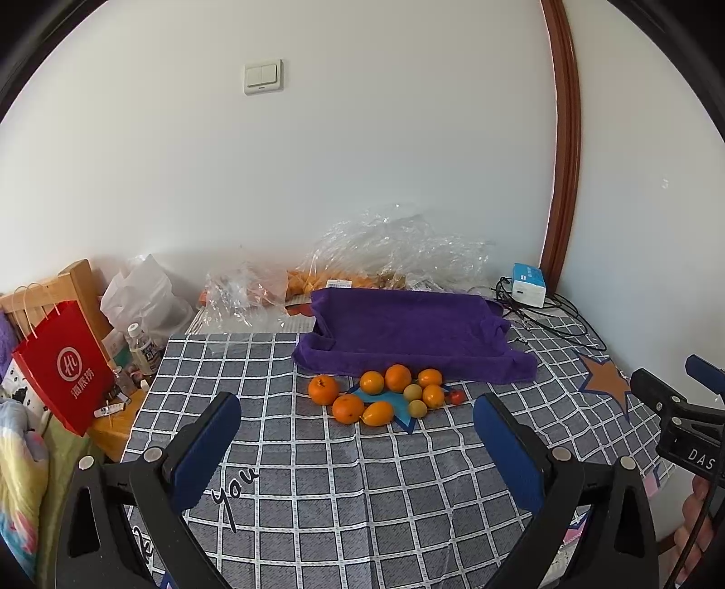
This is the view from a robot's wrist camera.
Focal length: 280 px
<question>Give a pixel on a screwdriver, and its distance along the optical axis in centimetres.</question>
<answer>This image doesn't seem to have a screwdriver in it.</answer>
<question>How far is the spot at [359, 155] located from the towel-covered tray at [408, 330]?</question>
<answer>40.2 centimetres.</answer>
<question>how far between the spot at [359, 505] and the spot at [335, 550]</question>
<answer>5.8 centimetres.</answer>
<question>How far is the spot at [166, 205] away from the spot at [278, 232]?</question>
<answer>32.3 centimetres.</answer>
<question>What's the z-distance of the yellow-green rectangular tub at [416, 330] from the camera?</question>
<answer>I can't see the yellow-green rectangular tub here.</answer>
